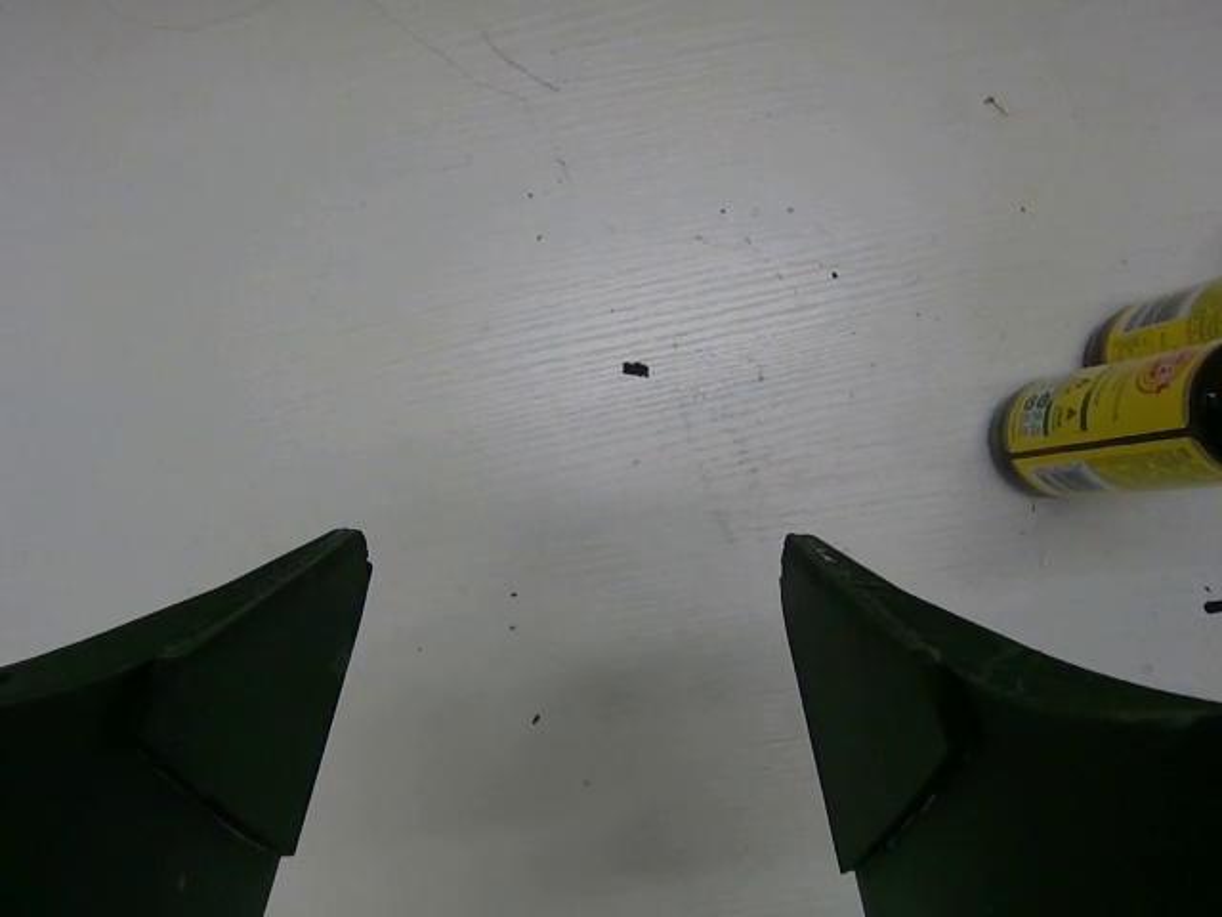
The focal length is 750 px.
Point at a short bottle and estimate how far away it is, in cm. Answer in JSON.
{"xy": [1135, 425], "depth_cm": 20.2}
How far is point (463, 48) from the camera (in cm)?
30.5
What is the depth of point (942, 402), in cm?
28.6
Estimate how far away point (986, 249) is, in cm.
28.7
